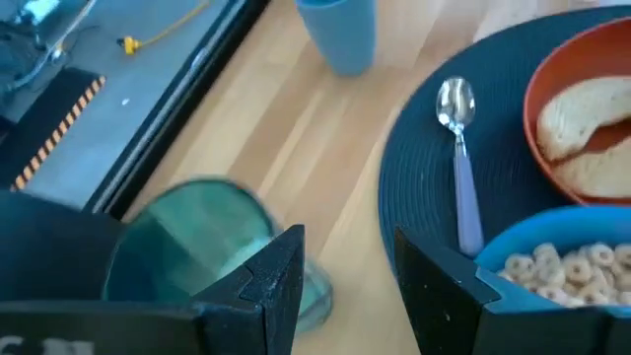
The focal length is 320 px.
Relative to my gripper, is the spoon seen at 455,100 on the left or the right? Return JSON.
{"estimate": "right"}

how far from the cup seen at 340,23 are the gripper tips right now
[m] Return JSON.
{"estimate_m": 0.239}

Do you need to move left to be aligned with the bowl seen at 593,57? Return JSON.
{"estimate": false}

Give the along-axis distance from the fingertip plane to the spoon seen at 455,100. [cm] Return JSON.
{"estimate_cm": 20.4}

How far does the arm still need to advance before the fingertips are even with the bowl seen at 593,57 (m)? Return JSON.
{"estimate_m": 0.198}

